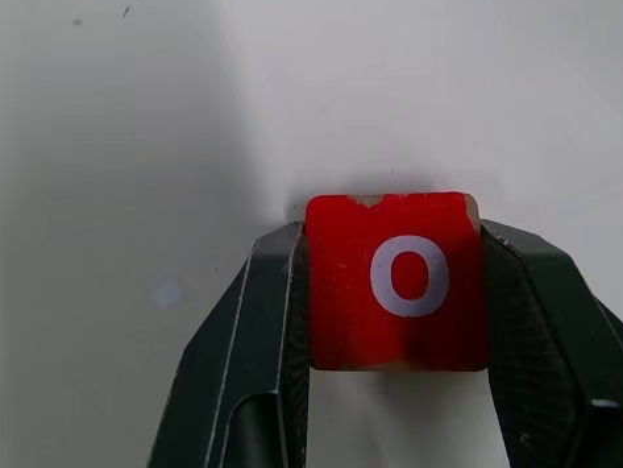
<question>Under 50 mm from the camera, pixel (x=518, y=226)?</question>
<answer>No</answer>
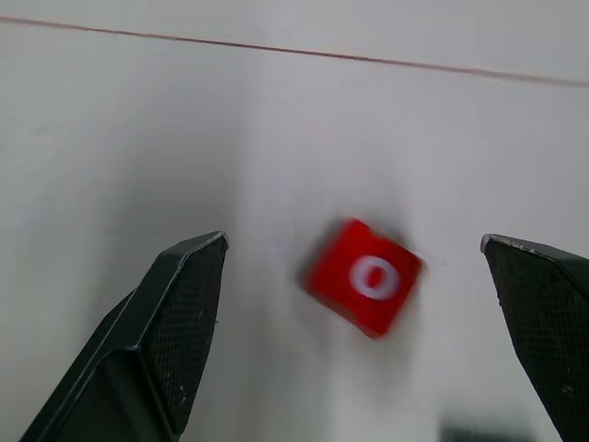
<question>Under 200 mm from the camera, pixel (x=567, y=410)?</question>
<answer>Yes</answer>
